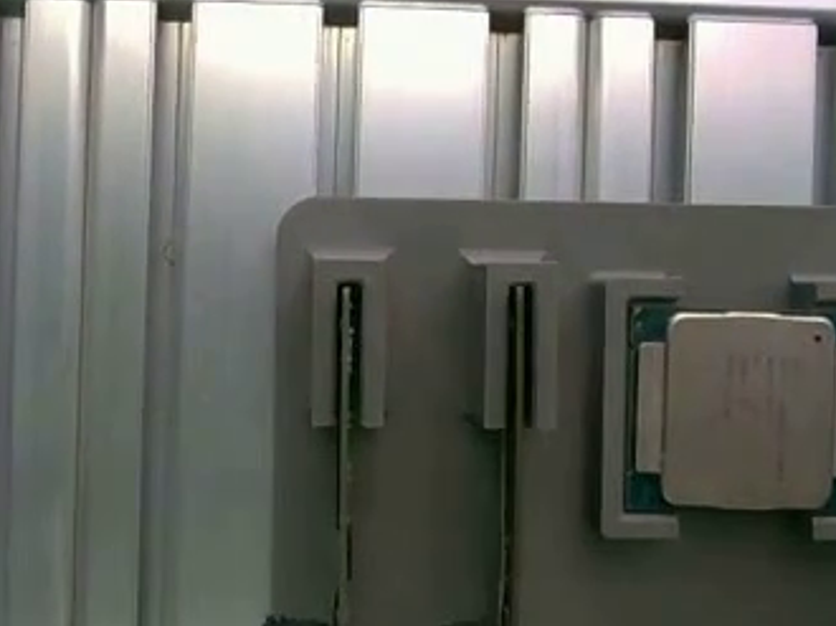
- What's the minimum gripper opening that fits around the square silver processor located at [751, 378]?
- That'd be about 3.7 centimeters.
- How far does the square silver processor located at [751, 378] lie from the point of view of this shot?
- Approximately 21.8 centimeters.
